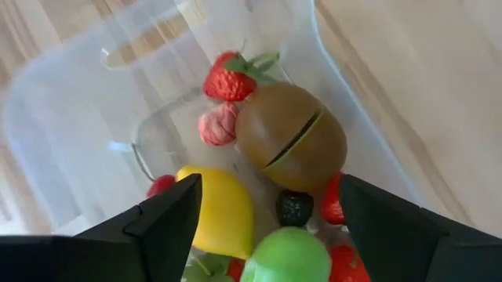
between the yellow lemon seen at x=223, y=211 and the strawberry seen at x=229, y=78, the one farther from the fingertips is the strawberry.
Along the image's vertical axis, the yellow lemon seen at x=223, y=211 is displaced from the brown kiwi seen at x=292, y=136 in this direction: down.
